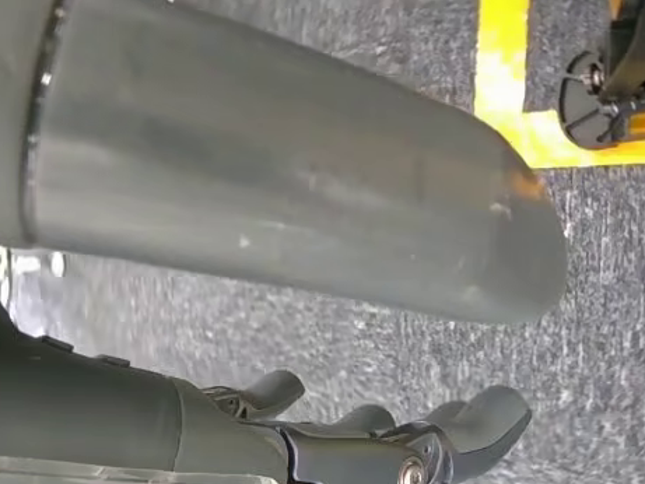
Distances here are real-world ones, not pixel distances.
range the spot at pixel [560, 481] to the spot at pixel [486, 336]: 17.7 centimetres
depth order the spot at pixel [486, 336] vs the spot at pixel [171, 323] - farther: The spot at pixel [171, 323]
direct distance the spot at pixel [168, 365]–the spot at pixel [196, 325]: 11.2 centimetres
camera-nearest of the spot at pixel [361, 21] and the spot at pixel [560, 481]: The spot at pixel [560, 481]
